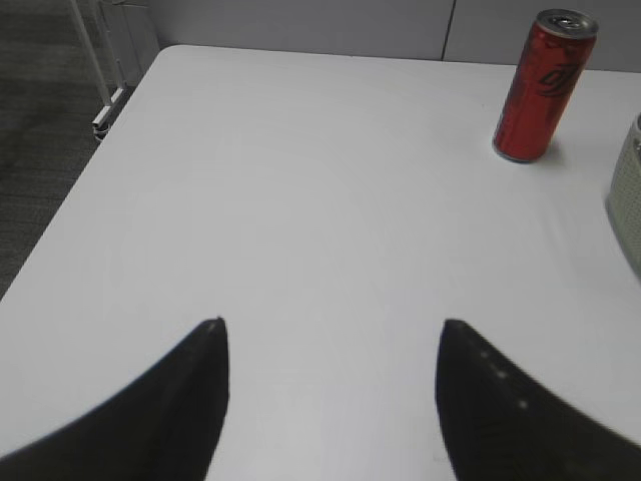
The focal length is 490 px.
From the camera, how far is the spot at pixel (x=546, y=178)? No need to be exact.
20 inches

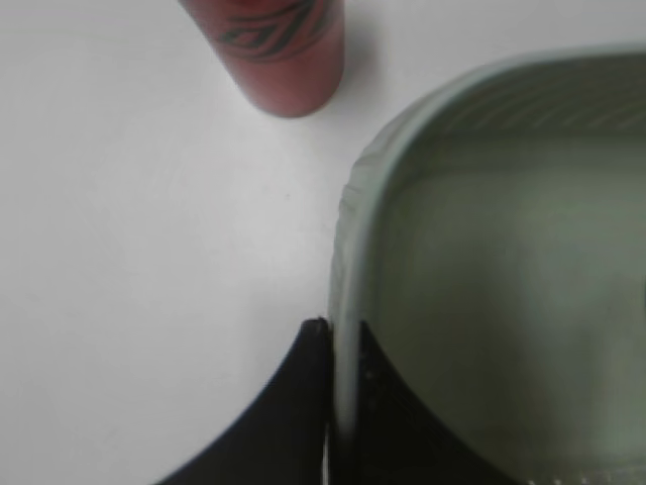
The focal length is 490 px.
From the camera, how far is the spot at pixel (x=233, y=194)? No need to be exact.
10 inches

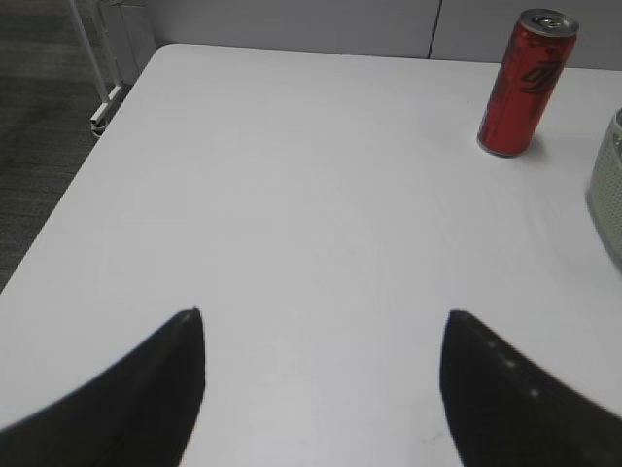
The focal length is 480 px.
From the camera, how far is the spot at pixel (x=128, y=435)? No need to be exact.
3 inches

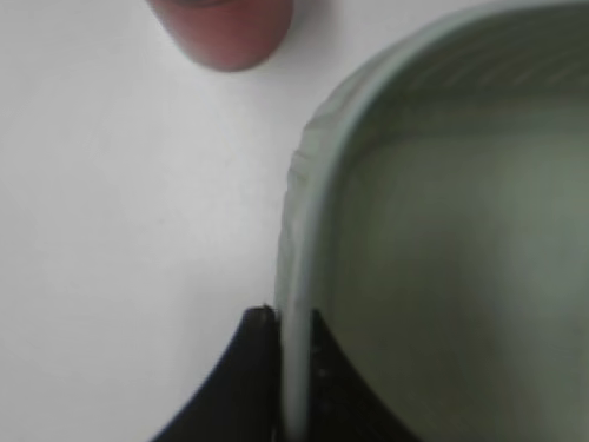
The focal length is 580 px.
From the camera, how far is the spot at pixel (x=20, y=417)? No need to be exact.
10 inches

